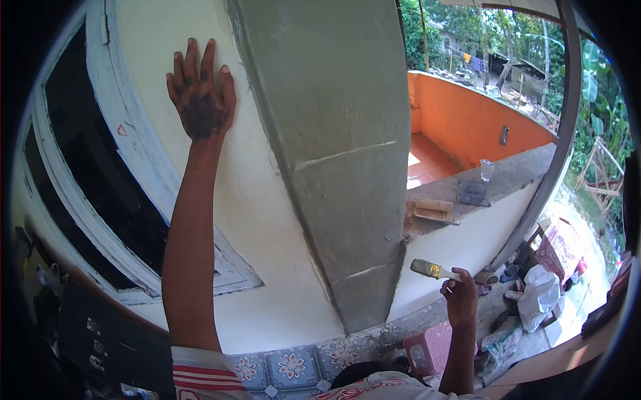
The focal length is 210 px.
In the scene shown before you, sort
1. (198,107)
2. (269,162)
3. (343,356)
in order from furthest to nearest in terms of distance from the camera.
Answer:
(343,356)
(269,162)
(198,107)

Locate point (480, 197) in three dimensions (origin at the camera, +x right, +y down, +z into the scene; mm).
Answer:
(621, -25, 653)

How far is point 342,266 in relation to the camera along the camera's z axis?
25.04 inches

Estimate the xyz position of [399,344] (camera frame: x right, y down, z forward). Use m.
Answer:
(0.541, 1.043, 1.182)

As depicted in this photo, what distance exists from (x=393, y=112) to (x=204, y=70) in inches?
13.20

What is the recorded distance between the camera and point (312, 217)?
467 mm

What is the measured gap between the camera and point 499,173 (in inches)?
28.70

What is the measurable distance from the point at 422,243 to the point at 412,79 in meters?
3.310

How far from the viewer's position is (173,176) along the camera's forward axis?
333 mm

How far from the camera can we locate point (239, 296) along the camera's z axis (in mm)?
673

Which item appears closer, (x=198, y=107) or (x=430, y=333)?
(x=198, y=107)

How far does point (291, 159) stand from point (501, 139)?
2.539m

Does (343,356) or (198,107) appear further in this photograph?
(343,356)

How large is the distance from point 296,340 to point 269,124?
1.437 m

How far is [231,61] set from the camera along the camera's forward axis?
0.243 m

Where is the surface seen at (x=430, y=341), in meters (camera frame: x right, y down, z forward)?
(0.556, 0.734, 0.803)

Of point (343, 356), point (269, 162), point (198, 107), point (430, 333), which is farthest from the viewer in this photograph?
point (343, 356)

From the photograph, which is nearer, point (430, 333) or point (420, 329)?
point (430, 333)

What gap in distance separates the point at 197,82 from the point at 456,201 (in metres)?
0.842

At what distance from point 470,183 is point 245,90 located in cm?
82.2

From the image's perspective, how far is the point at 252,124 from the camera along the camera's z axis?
1.054 ft

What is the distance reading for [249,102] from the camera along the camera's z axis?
0.295 metres

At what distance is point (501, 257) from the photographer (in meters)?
1.152
